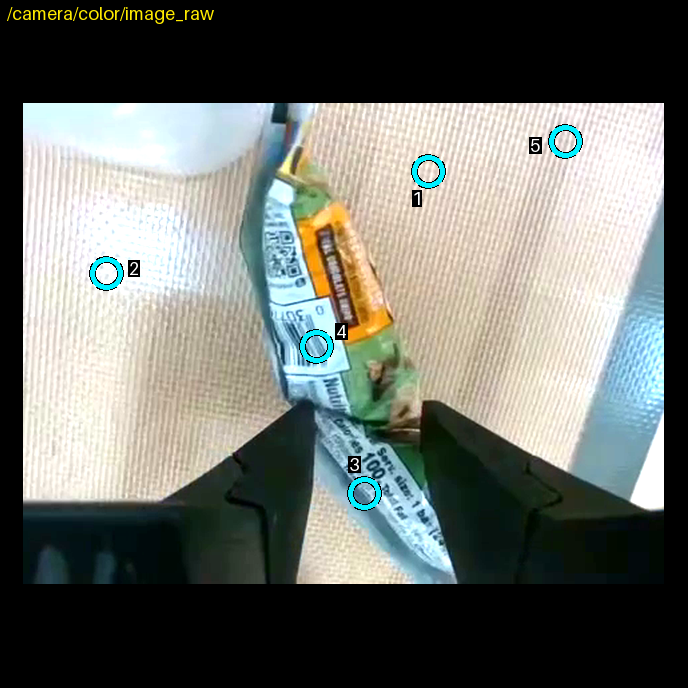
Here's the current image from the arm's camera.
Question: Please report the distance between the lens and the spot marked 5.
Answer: approximately 12.8 centimetres

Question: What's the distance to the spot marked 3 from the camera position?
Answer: approximately 11.9 centimetres

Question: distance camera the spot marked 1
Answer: approximately 12.5 centimetres

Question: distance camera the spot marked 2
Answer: approximately 12.4 centimetres

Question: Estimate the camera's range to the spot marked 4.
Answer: approximately 10.5 centimetres

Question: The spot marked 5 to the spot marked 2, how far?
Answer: approximately 14.0 centimetres

